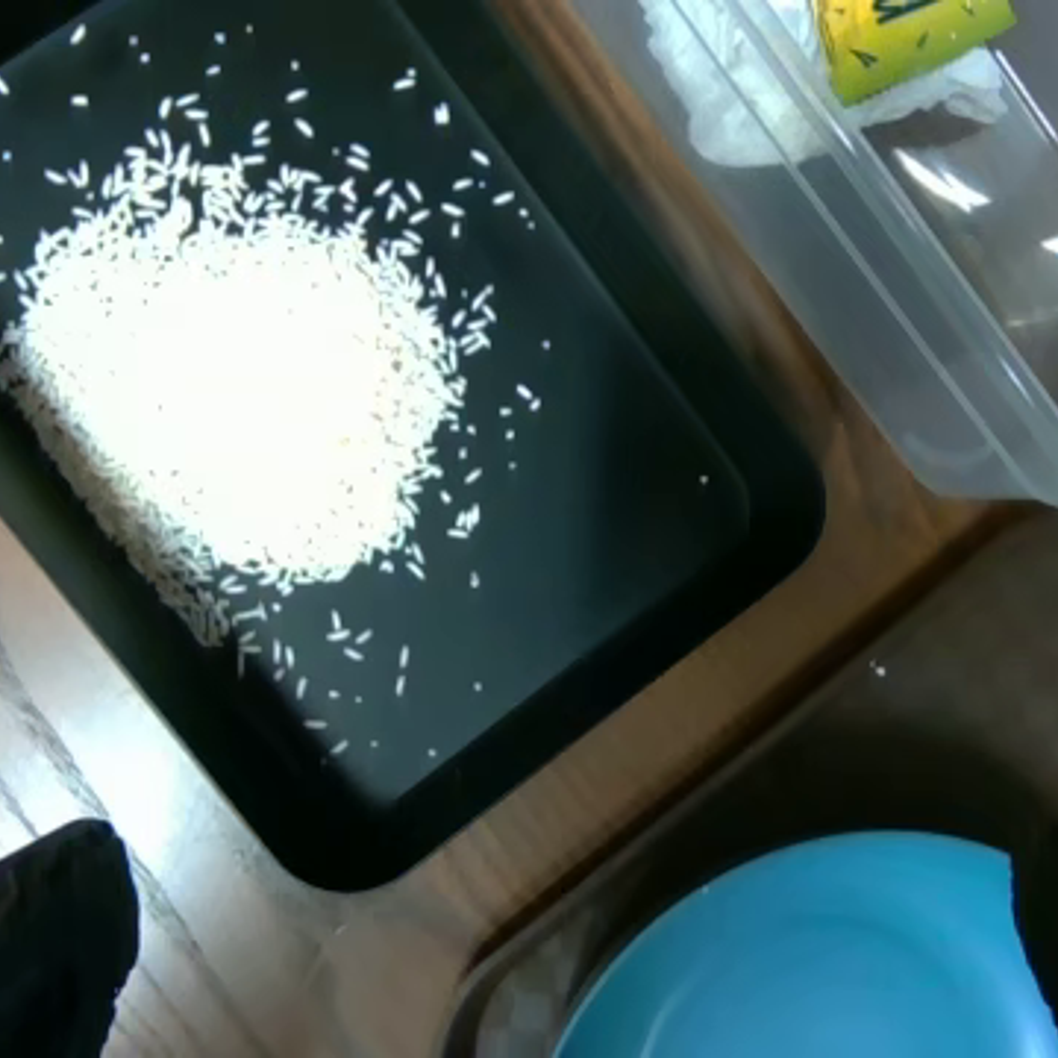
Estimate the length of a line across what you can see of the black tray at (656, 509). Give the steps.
Actual size ≈ 20.4 cm
Opposite edges: (10, 522), (541, 95)
Size in the image = √((541 - 10)² + (522 - 95)²) = 681 px
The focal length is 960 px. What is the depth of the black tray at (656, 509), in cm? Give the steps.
Depth = focal length × actual size / size in the image = 960 × 20.4 / 681 = 28.8 cm
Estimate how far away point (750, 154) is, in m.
0.270
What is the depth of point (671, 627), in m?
0.303
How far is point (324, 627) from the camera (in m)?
0.293
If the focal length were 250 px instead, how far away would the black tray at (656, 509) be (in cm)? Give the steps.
Depth = focal length × actual size / size in the image = 250 × 20.4 / 681 = 7.5 cm
